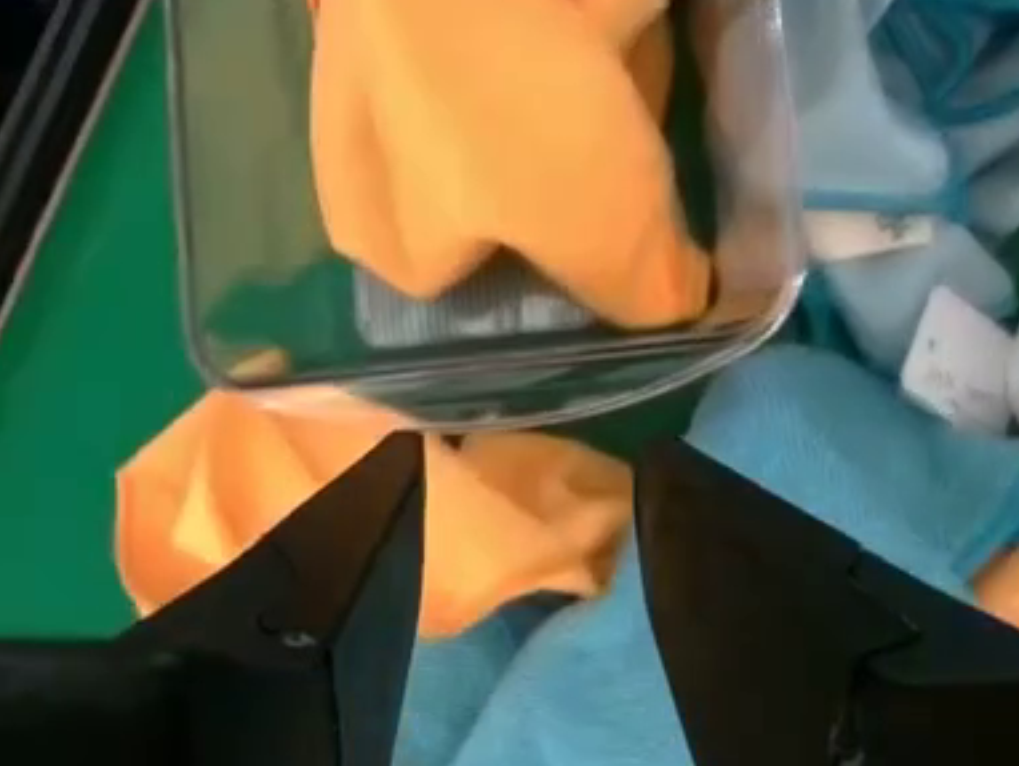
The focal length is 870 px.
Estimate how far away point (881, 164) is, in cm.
23.3
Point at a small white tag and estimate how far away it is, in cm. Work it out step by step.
Position in the image: (961, 348)
Endpoints: (947, 418), (986, 316)
Size in the image = √((986 − 947)² + (418 − 316)²) = 109 px
Actual size ≈ 3.3 cm
Distance from the camera = focal length × actual size ÷ size in the image = 870 × 3.3 ÷ 109 = 26.3 cm
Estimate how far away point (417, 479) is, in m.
0.093
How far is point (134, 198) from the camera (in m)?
0.352
